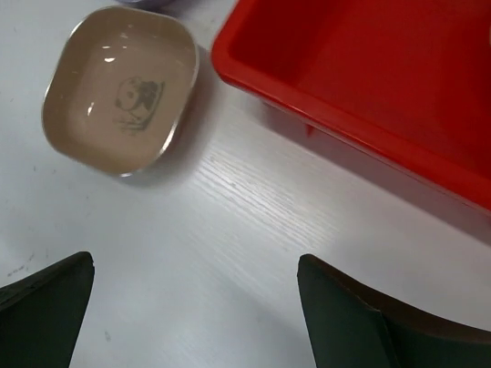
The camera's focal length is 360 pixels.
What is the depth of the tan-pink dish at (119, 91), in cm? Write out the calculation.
Real size: about 12.3 cm
Edges: (58, 62), (182, 112)
Apparent size = sqrt((182 - 58)^2 + (112 - 62)^2) = 134 px
Distance from the camera = focal length * real size / apparent size = 360 * 12.3 / 134 = 33.0 cm
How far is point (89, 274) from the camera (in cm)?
14.6
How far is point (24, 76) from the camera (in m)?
0.387
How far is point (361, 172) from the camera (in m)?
0.263
